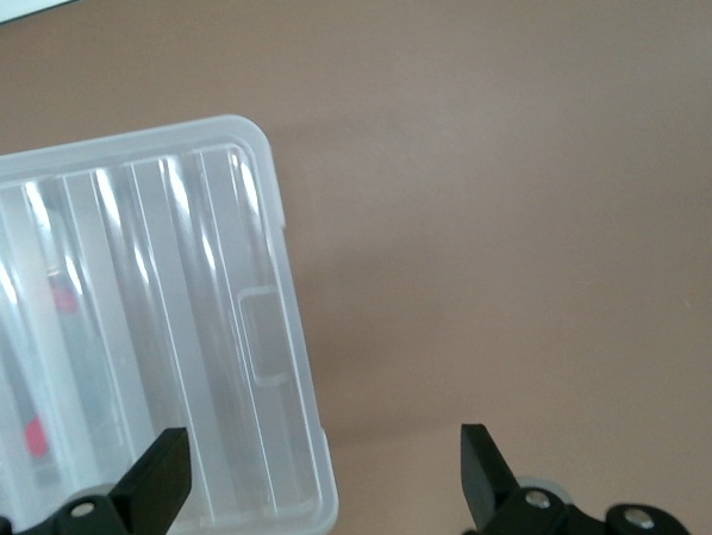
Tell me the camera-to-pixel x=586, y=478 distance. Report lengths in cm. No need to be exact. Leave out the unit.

62

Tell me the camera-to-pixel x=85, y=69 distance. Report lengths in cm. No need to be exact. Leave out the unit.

55

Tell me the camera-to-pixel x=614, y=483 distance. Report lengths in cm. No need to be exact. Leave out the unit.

62

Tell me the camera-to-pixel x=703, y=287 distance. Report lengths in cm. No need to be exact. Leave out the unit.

59

